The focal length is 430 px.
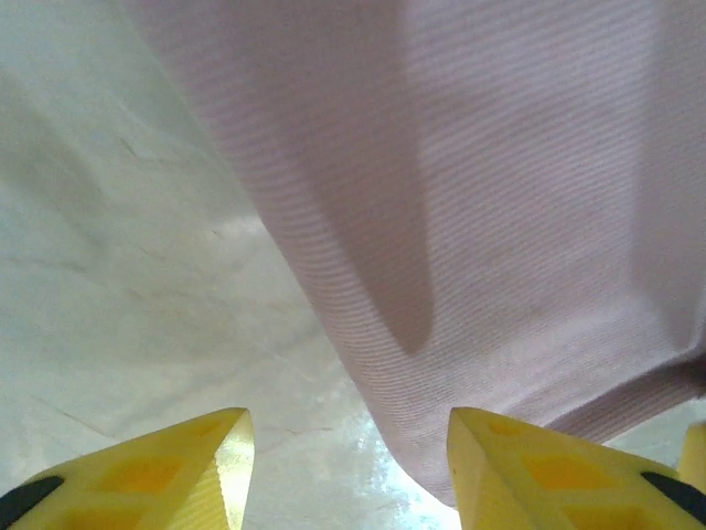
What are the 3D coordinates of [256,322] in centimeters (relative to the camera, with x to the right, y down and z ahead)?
(-2.1, 1.3, 9.9)

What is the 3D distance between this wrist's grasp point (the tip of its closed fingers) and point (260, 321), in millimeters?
31

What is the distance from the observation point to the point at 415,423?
0.117 meters

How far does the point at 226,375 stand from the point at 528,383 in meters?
0.081

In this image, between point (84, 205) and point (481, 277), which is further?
point (481, 277)

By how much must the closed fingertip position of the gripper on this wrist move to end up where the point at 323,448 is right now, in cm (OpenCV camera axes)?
(-0.8, 2.3, 4.4)

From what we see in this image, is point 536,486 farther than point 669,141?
No

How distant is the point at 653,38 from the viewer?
2.94 inches

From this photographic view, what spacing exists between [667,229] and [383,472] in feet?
0.388

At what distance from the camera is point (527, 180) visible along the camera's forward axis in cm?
8.5

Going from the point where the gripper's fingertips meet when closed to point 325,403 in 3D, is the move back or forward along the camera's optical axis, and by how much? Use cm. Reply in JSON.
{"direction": "forward", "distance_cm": 3.0}

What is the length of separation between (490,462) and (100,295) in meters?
0.077

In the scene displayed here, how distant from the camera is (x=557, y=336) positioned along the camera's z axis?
0.368 feet

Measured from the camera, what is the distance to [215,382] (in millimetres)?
107

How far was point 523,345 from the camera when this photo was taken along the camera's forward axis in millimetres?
110

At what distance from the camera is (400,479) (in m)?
0.164

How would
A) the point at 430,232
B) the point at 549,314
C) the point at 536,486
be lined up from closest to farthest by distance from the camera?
1. the point at 536,486
2. the point at 430,232
3. the point at 549,314

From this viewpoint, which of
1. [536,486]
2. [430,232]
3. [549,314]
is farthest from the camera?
[549,314]

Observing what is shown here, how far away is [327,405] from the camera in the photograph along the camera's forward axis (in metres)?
0.124

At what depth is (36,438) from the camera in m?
0.102

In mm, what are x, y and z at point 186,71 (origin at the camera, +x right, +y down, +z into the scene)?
(-24, -29, 63)

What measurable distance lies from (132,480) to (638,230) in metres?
0.115

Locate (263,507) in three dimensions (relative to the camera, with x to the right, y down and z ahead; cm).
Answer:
(-2.9, 8.4, 14.9)

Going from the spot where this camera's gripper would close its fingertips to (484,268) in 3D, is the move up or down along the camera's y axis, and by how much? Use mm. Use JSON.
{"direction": "up", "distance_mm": 35}

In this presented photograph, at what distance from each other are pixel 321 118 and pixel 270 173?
12mm

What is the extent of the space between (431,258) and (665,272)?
6.7 cm
